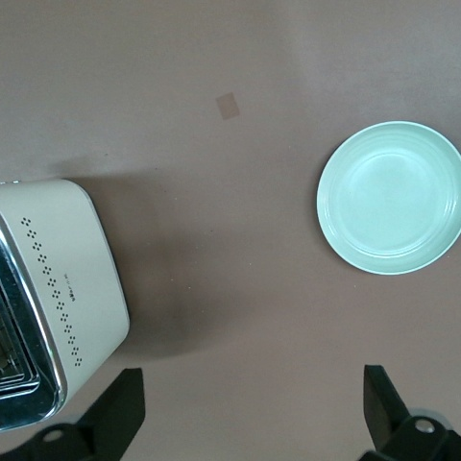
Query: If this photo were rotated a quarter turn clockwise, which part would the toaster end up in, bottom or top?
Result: top
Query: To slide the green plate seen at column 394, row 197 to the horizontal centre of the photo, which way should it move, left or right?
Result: left
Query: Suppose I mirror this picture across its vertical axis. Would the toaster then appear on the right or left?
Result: right
